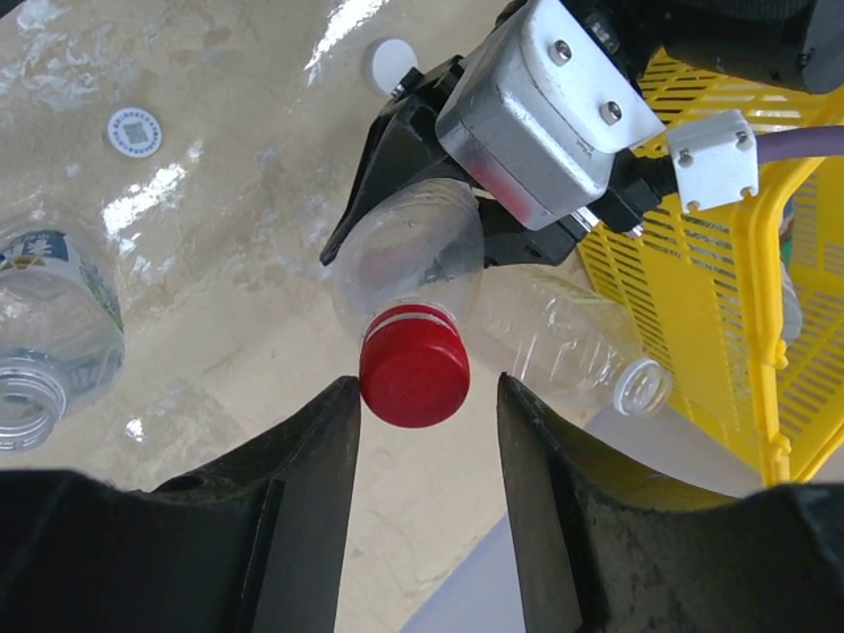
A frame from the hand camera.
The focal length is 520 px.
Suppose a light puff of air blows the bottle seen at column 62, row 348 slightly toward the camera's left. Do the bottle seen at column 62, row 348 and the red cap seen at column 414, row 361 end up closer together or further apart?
further apart
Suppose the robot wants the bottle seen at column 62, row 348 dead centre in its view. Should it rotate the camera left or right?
left
